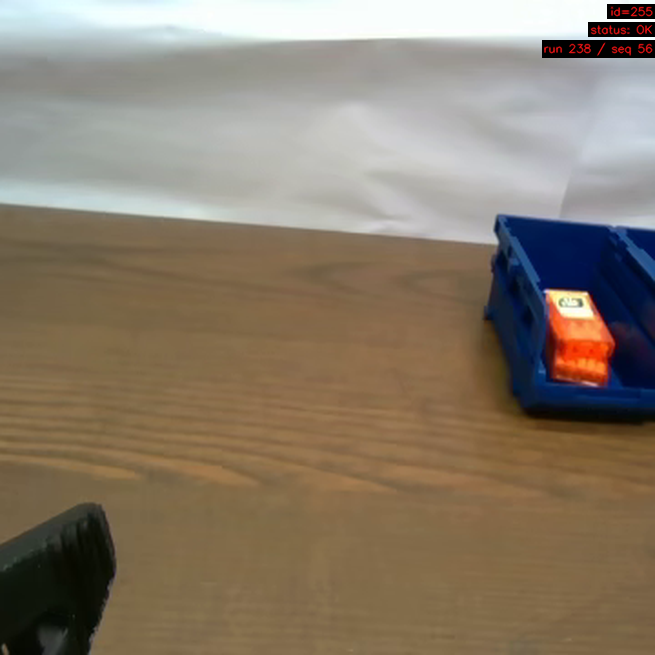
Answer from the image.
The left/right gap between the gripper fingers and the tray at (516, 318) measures 7.3 centimetres to the right.
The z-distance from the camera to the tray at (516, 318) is 41.8 centimetres.
